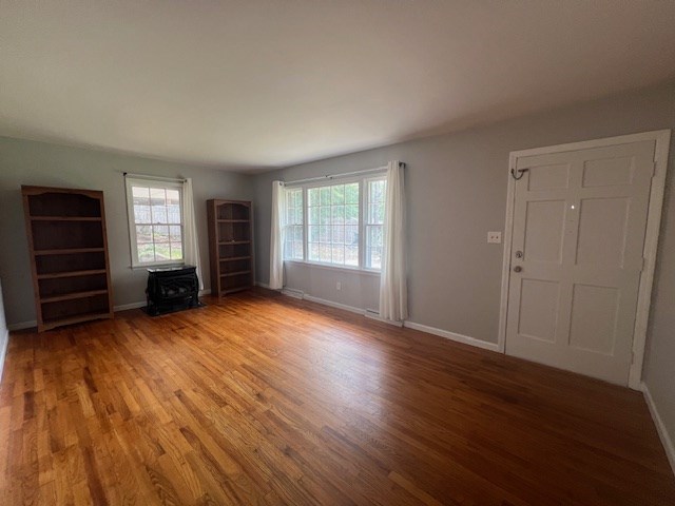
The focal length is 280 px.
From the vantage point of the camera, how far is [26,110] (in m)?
2.52

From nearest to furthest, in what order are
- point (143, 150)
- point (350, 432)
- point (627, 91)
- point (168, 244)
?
point (350, 432) → point (627, 91) → point (143, 150) → point (168, 244)

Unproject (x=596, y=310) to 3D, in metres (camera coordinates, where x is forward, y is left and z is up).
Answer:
(2.41, -2.27, -0.50)

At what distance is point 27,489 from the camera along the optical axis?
4.65 feet

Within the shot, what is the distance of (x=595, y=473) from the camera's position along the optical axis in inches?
60.1

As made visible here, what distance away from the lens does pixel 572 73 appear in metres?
1.89

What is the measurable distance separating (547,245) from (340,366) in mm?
2298

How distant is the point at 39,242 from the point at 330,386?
14.1 ft

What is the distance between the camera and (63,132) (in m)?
3.17

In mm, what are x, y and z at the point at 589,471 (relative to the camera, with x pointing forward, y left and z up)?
(1538, -1404, -1222)

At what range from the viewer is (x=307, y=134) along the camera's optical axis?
10.6ft

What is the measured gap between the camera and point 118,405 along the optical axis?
209 cm

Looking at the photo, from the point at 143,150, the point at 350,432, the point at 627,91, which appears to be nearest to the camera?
the point at 350,432

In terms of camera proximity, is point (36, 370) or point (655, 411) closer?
point (655, 411)

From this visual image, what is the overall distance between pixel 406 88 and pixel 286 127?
4.58ft

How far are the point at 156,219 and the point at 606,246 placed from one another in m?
5.85

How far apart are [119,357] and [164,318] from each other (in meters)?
1.26

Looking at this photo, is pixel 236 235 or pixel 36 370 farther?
pixel 236 235

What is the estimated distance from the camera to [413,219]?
3.50 m

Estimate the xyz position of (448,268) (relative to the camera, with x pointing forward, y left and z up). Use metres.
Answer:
(3.25, -1.31, -0.18)

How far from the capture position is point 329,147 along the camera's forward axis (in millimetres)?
3795

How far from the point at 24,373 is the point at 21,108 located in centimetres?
241
